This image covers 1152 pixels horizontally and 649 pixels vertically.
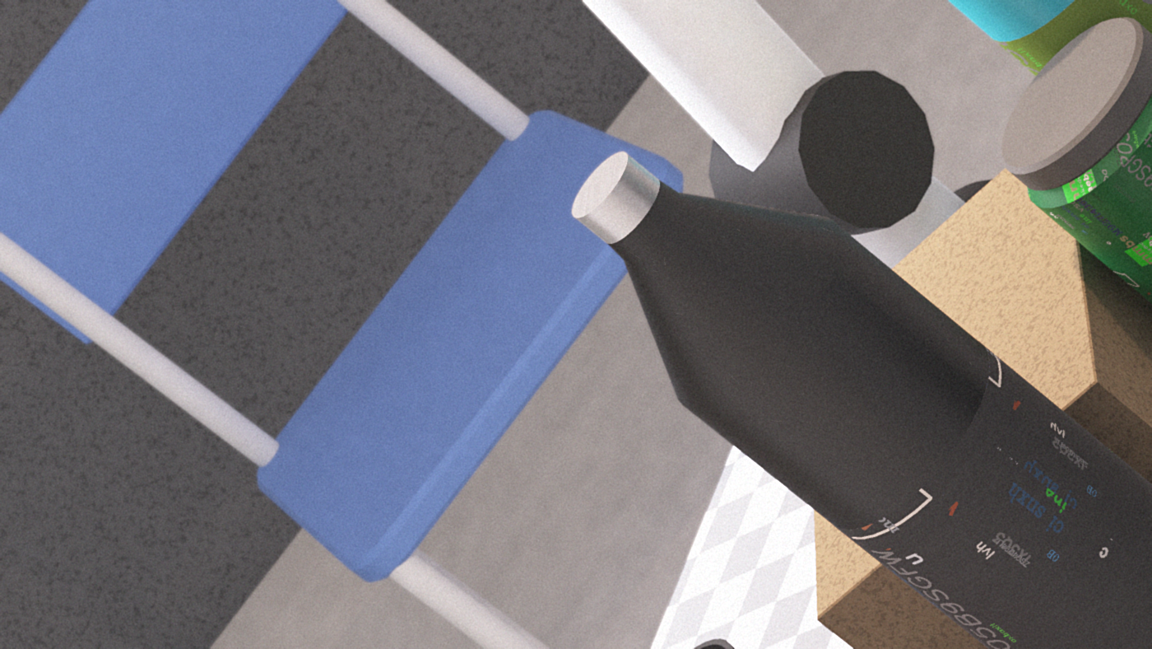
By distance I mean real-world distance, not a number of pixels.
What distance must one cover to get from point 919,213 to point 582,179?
1.830 meters

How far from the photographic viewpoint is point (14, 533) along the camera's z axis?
16.987ft

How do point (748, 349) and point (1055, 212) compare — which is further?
point (1055, 212)

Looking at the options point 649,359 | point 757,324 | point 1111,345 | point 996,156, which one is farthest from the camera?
point 649,359

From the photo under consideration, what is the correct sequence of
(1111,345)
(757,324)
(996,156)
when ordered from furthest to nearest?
(996,156) > (1111,345) > (757,324)

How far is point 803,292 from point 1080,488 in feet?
0.446

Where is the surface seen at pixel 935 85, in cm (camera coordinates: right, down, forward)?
(37.9, -25.2, 458.5)

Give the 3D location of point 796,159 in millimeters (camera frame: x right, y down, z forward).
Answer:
(99, -74, 1950)

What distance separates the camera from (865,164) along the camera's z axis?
1.963 metres

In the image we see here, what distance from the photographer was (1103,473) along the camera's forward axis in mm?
1625

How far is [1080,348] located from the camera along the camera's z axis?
171.3 centimetres

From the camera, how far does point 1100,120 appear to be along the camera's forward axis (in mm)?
1699

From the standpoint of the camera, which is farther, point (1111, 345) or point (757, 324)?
point (1111, 345)

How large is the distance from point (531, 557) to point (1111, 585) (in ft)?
9.991

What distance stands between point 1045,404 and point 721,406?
0.130 m

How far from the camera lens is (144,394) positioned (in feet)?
17.048

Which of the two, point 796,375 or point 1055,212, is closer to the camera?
point 796,375

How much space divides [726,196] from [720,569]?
0.192m

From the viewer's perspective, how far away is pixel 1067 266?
1768 mm

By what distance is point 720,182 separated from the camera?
2.009m

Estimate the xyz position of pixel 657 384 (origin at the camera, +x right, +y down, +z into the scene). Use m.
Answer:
(0.088, 0.064, 4.673)

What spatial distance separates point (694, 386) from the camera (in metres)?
1.587

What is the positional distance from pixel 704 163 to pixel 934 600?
11.001ft
